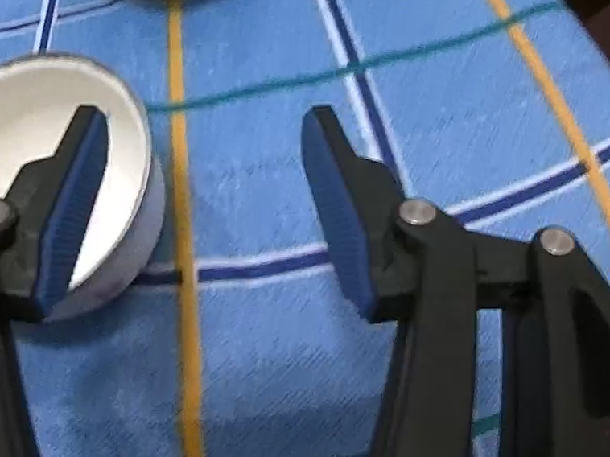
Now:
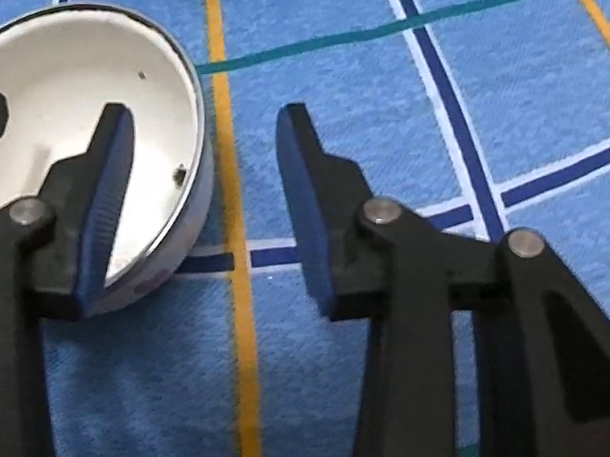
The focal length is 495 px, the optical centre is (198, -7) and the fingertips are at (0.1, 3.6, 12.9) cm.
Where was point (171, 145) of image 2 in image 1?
[132, 176]
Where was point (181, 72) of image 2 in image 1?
[134, 116]
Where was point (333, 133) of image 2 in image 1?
[275, 169]
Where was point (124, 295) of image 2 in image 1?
[84, 301]
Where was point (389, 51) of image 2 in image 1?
[331, 95]
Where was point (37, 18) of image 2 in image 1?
[17, 64]
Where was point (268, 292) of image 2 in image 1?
[212, 304]
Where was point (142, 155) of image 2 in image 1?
[113, 168]
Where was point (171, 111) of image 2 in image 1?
[130, 143]
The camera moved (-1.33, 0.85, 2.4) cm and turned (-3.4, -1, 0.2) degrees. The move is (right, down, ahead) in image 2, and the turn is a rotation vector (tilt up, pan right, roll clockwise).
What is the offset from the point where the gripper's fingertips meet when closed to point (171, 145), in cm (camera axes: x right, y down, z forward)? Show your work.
Match in image 1: (132, 176)
Lens distortion: too large to triangulate
Depth ≈ 16.7 cm
Right of the camera ≈ -0.9 cm
Down from the camera ≈ 5.3 cm
Offset = (right, down, depth) − fingertips = (-0.9, 5.3, 16.7) − (0.1, 3.6, 12.9) = (-1.0, 1.7, 3.8) cm
Would closing now pinch that exact spot? no
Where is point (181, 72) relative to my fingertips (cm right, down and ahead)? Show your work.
Match in image 1: (134, 116)
Lens distortion: small
With the camera's turn undone = (134, 116) rotated by (3.4, 1, -0.2) degrees = (144, 85)
Shift in x = 144 − 181 = -37 px
Pixels from centre = 144 − 198 = -54 px
Depth = (focal length × move right − pixels from centre × move ahead) ÷ shift = (495 × (-1.33) − (-54) × 2.4) ÷ (-37) = (-658.35 − (-129.6)) ÷ (-37) = -528.75 ÷ (-37) = 14.3 cm
Right of the camera = (x − centre x) × depth ÷ focal length = (181 − 198) × 14.3 ÷ 495 = -0.5 cm
Down from the camera = (y − centre y) × depth ÷ focal length = (72 − (-7)) × 14.3 ÷ 495 = 2.3 cm
Offset = (right, down, depth) − fingertips = (-0.5, 2.3, 14.3) − (0.1, 3.6, 12.9) = (-0.6, -1.3, 1.4) cm
Would closing now pinch that exact spot? no
